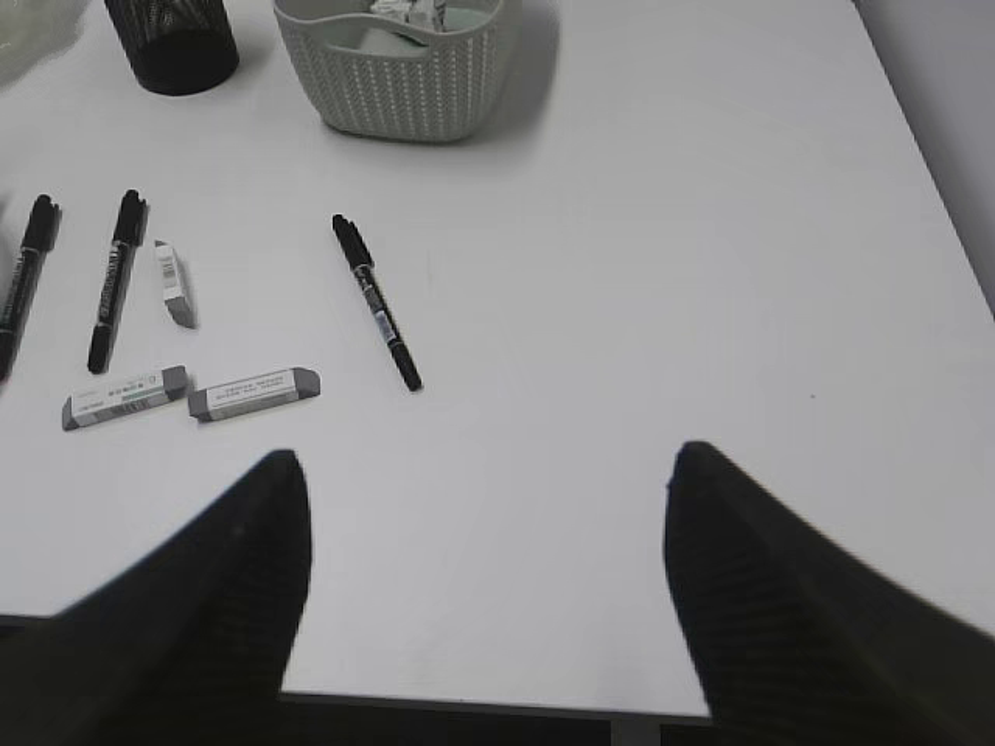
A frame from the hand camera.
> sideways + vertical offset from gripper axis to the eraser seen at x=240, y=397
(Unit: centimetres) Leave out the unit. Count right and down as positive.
[-12.5, 11.4]
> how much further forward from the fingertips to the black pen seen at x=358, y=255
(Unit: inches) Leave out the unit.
13.3
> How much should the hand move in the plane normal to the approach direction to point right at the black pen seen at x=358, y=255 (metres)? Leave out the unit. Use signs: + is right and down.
[-0.074, 0.067]
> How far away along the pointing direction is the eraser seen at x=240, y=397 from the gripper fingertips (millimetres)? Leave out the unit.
248
